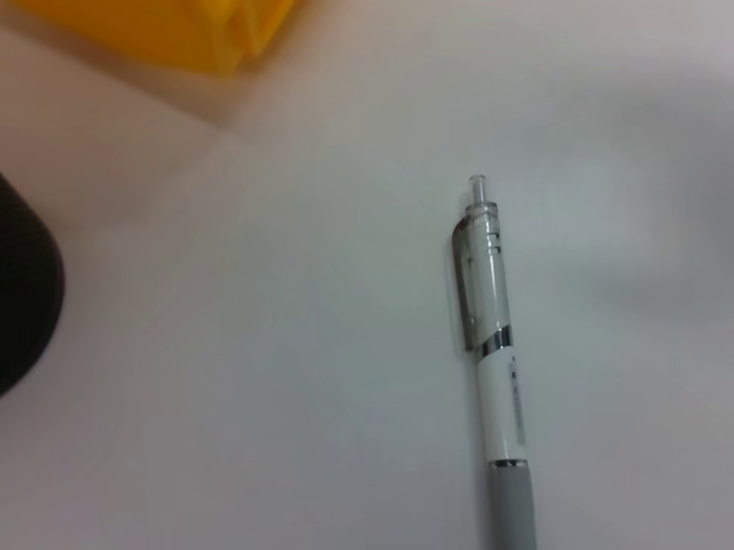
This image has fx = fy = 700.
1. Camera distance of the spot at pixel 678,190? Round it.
About 24 cm.
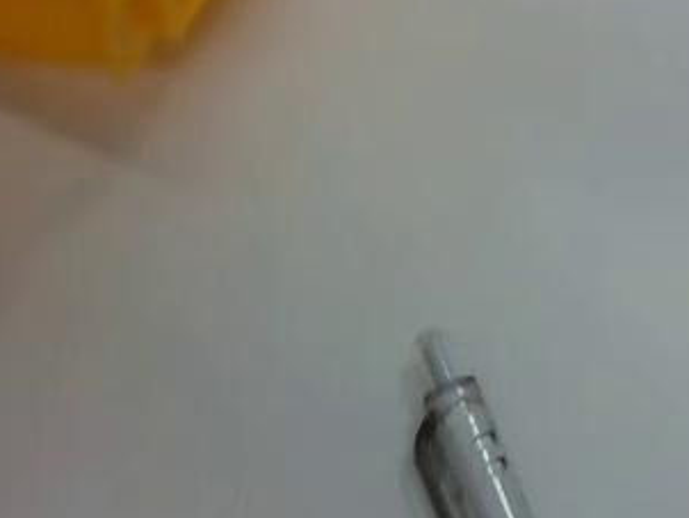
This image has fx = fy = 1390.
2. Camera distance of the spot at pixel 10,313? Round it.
About 27 cm.
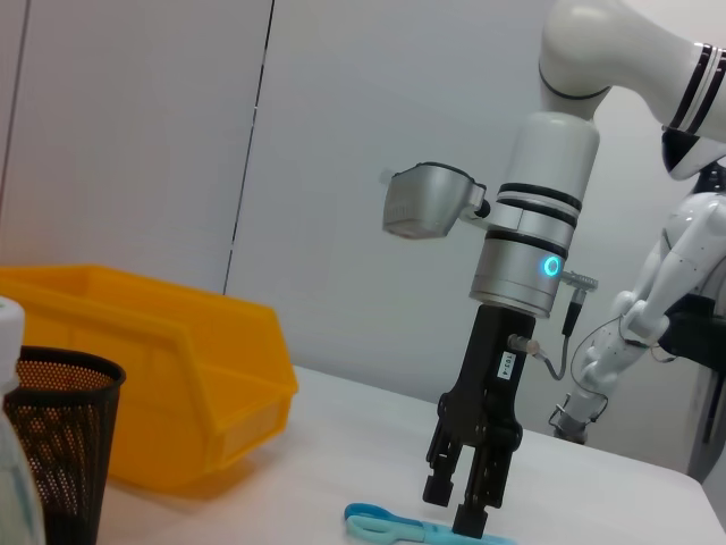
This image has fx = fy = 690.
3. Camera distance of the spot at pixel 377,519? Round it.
About 47 cm.
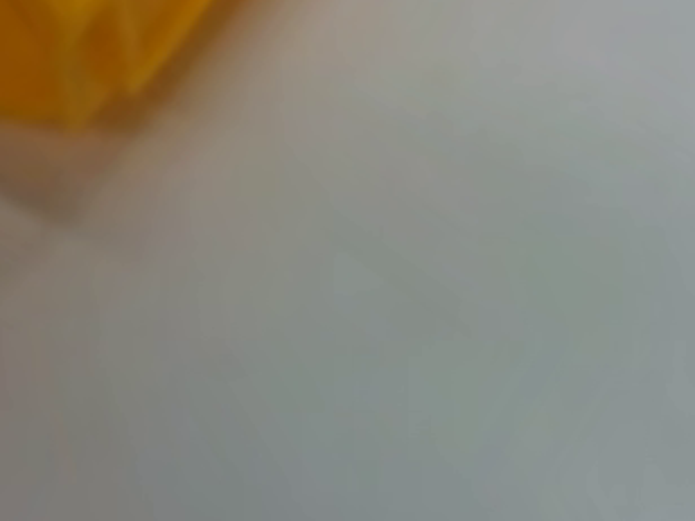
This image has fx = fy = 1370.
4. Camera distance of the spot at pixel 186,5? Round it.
About 25 cm.
